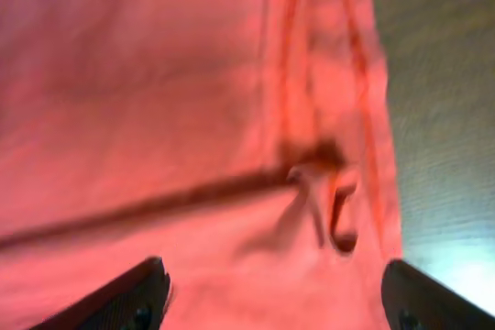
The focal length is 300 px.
the cloth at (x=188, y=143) left-right offset from the fingertips: Left by 2.3 inches
the cloth range from camera: 7.9 inches
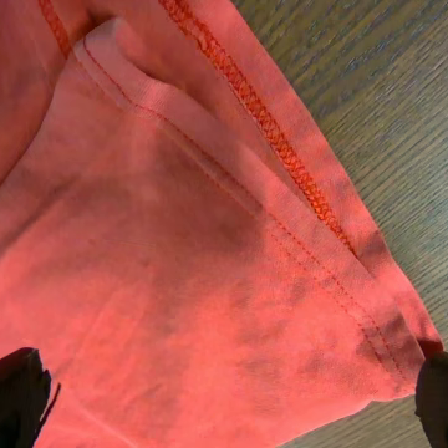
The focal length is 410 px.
the cloth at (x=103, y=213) left-right offset from the fingertips: Left by 2.1 inches
the cloth range from camera: 6.7 inches
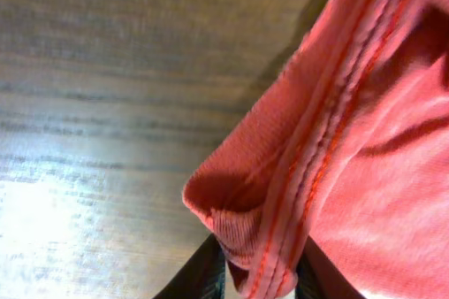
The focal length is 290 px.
the cloth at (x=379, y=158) left-right offset from the fingertips: Right by 1.4 inches
the cloth range from camera: 3.3 inches
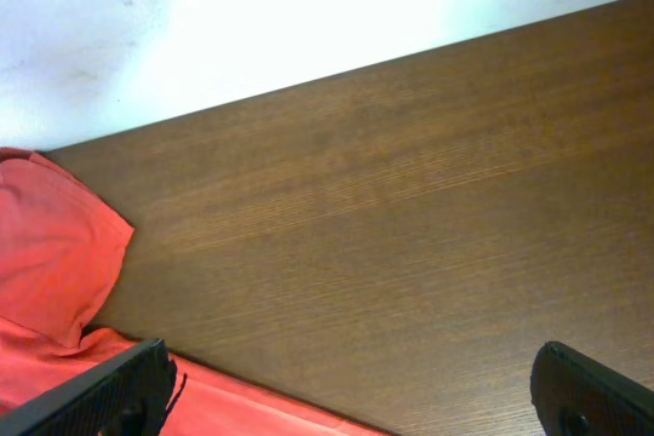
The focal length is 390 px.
the shirt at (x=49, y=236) left-right offset from the fingertips: Left by 12.6 inches
the shirt range from camera: 16.1 inches
